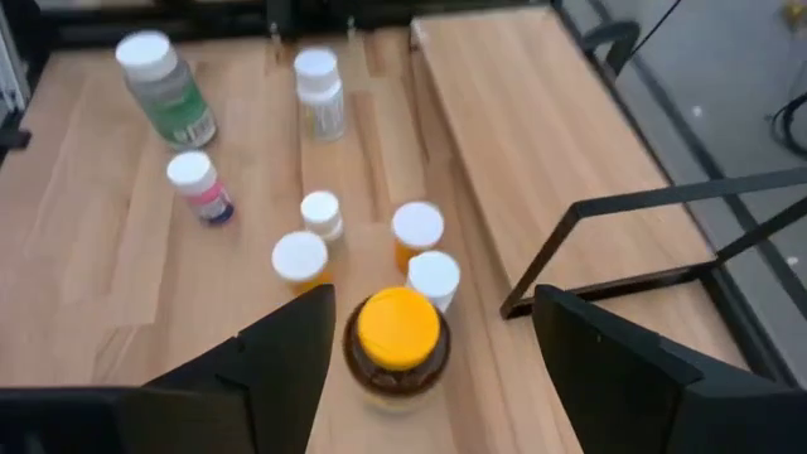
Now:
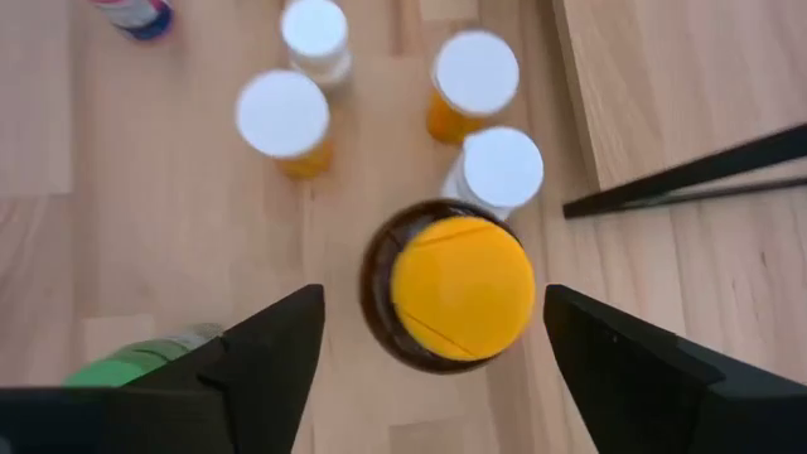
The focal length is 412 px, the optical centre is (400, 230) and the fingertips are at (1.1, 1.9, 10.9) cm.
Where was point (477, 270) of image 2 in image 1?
[405, 312]
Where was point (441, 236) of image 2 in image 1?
[384, 295]
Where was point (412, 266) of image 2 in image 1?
[368, 312]
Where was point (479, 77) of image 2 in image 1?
[419, 225]
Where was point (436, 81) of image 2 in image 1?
[394, 230]
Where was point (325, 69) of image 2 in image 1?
[327, 231]
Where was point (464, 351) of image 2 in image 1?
[400, 358]
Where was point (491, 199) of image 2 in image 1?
[427, 293]
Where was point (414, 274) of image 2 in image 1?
[369, 316]
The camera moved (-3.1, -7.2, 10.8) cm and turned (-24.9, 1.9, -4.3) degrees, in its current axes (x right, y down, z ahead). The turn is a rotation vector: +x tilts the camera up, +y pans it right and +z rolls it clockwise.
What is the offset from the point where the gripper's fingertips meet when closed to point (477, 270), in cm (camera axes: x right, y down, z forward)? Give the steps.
In image 1: (405, 312)
Lens distortion: small
With the camera's turn undone = (405, 312) rotated by (24.9, -1.9, 4.3) degrees = (392, 130)
Shift in y = 130 − 270 = -140 px
Pixels from centre = 130 − 230 = -100 px
Depth = (focal length × move down − pixels from centre × move ahead) / shift = (412 × (-7.2) − (-100) × 10.8) / (-140) = (-2966.4 − (-1080)) / (-140) = -1886.4 / (-140) = 13.5 cm
Right of the camera = (x − centre x) × depth / focal length = (477 − 400) × 13.5 / 412 = 2.5 cm
Down from the camera = (y − centre y) × depth / focal length = (270 − 230) × 13.5 / 412 = 1.3 cm
From the fingertips = (right, down, depth) − fingertips = (2.5, 1.3, 13.5) − (1.1, 1.9, 10.9) = (1.4, -0.6, 2.6) cm
Would closing now pinch that exact spot? no
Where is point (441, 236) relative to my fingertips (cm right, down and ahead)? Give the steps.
In image 1: (384, 295)
Lens distortion: small
With the camera's turn undone = (384, 295) rotated by (24.9, -1.9, 4.3) degrees = (371, 110)
Shift in y = 110 − 236 = -126 px
Pixels from centre = 110 − 230 = -120 px
Depth = (focal length × move down − pixels from centre × move ahead) / shift = (412 × (-7.2) − (-120) × 10.8) / (-126) = (-2966.4 − (-1296)) / (-126) = -1670.4 / (-126) = 13.3 cm
Right of the camera = (x − centre x) × depth / focal length = (441 − 400) × 13.3 / 412 = 1.3 cm
Down from the camera = (y − centre y) × depth / focal length = (236 − 230) × 13.3 / 412 = 0.2 cm
From the fingertips = (right, down, depth) − fingertips = (1.3, 0.2, 13.3) − (1.1, 1.9, 10.9) = (0.2, -1.7, 2.4) cm
Would closing now pinch that exact spot? no
